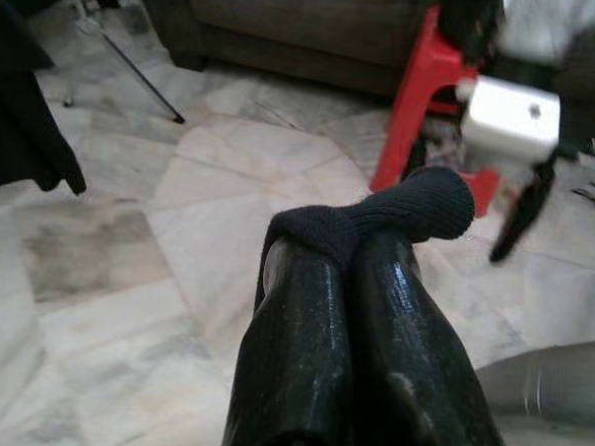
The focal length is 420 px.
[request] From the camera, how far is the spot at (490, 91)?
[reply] 23.3 cm
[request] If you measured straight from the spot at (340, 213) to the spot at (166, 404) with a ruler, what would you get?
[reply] 87.3 cm
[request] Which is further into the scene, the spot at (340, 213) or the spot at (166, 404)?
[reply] the spot at (166, 404)
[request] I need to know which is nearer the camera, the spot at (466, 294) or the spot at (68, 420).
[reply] the spot at (68, 420)
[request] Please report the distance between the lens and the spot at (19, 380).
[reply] 84.6 cm
